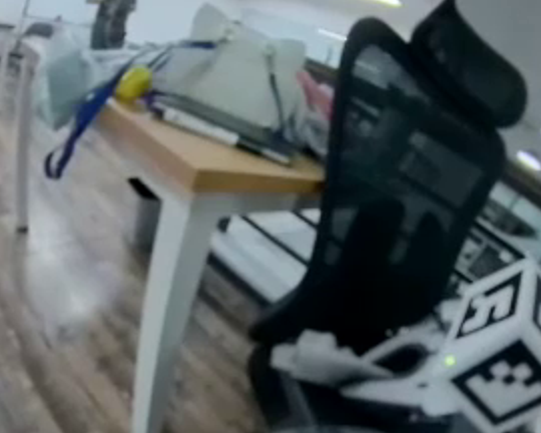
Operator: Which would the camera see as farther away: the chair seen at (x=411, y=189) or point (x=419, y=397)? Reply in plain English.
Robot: Ranking the chair seen at (x=411, y=189) and point (x=419, y=397) by depth, the farther comes out as the chair seen at (x=411, y=189).
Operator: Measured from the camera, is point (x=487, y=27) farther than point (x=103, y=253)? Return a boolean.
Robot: true
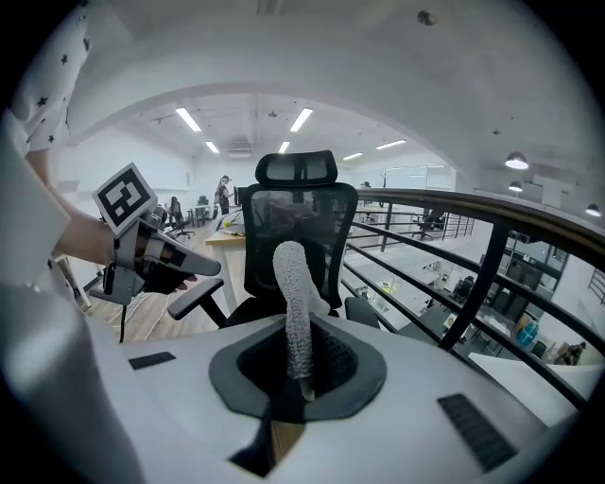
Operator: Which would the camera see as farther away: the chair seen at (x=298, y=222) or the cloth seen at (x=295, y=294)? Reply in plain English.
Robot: Ranking the chair seen at (x=298, y=222) and the cloth seen at (x=295, y=294) by depth, the farther comes out as the chair.
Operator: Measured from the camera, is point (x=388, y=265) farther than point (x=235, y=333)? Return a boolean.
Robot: true
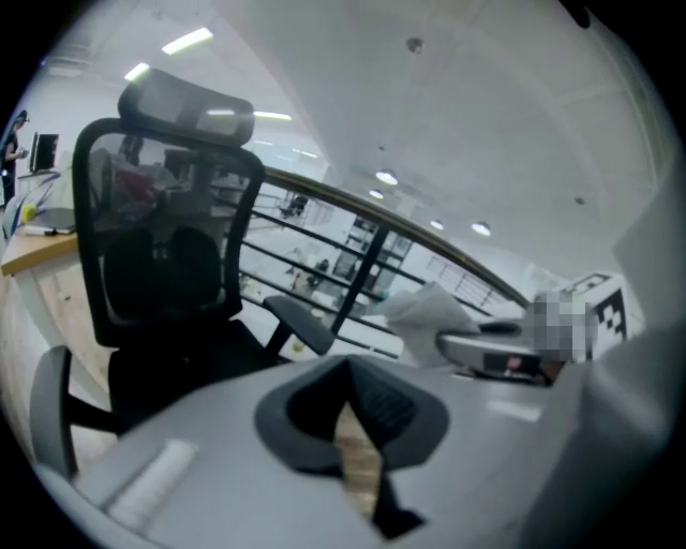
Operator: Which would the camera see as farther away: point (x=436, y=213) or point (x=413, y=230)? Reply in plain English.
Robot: Ranking point (x=436, y=213) and point (x=413, y=230) by depth, the farther comes out as point (x=436, y=213).
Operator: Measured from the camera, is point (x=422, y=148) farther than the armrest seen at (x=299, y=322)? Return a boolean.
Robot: true
